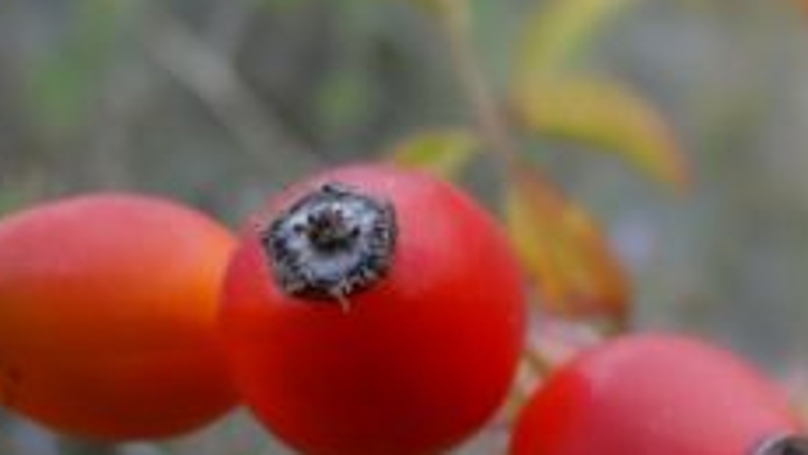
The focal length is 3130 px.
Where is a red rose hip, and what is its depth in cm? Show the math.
Location: (372, 316)
Edge pixels: (292, 446), (459, 190)
Size in pixels = √((459 - 292)² + (446 - 190)²) = 306 px
Actual size ≈ 1.3 cm
Distance = focal length × actual size / size in pixels = 3130 × 1.3 / 306 = 13.3 cm
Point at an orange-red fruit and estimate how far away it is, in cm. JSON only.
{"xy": [92, 316], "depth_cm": 14.1}
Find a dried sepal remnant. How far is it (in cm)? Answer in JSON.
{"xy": [330, 243], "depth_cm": 13.2}
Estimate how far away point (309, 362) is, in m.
0.133
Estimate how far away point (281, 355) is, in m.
0.133
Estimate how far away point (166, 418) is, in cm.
14.2
